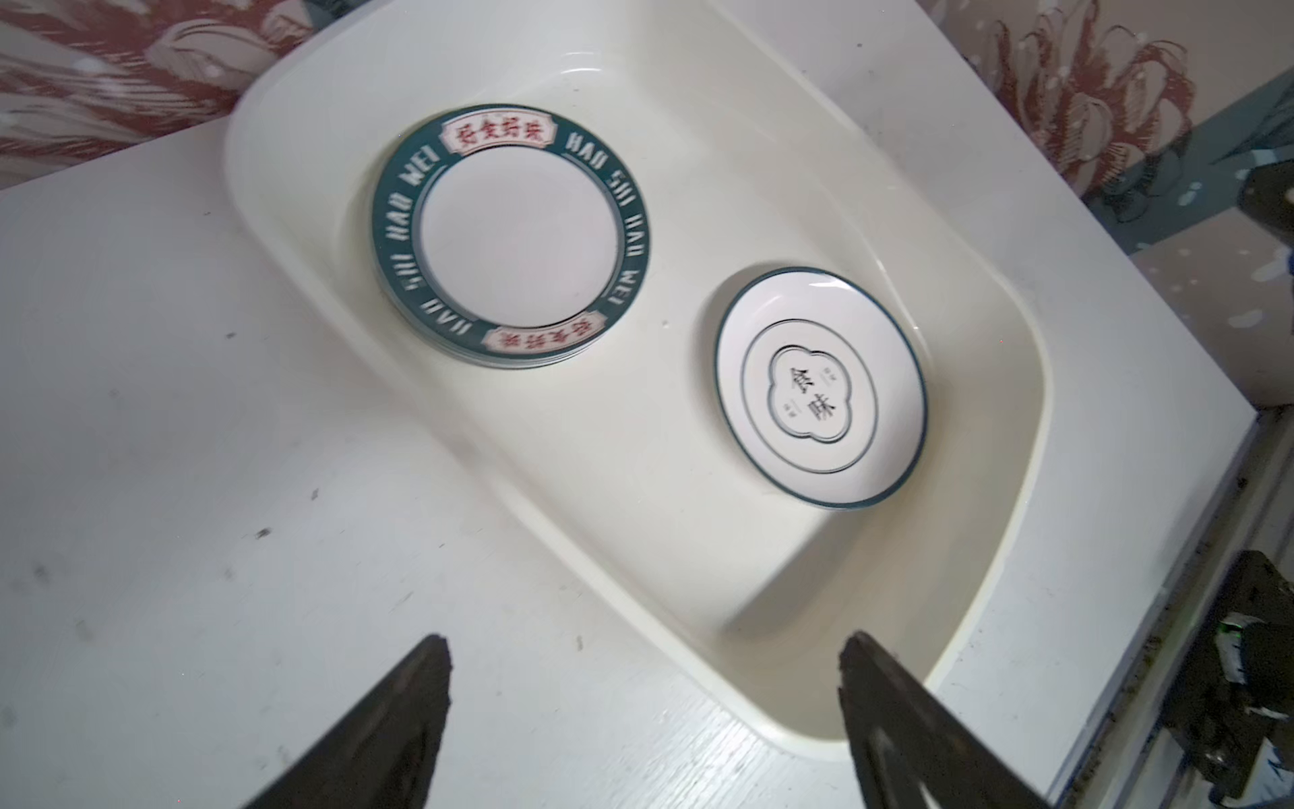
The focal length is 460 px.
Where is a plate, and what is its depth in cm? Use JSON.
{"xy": [819, 383], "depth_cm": 35.8}
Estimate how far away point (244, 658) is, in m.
0.24
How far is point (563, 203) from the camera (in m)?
0.33
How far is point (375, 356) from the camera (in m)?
0.21
